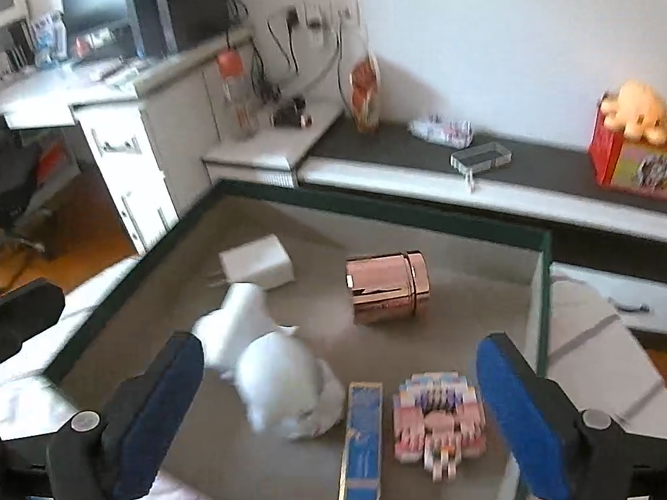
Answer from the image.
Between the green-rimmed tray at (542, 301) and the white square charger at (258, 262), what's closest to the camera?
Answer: The nearer to the camera, of the green-rimmed tray at (542, 301) and the white square charger at (258, 262), is the green-rimmed tray.
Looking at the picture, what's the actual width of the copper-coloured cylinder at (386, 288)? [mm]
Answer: The copper-coloured cylinder at (386, 288) has a width of 53mm.
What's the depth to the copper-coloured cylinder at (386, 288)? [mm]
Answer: The camera is separated from the copper-coloured cylinder at (386, 288) by 259mm.
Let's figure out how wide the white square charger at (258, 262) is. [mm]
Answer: The white square charger at (258, 262) is roughly 51mm across.
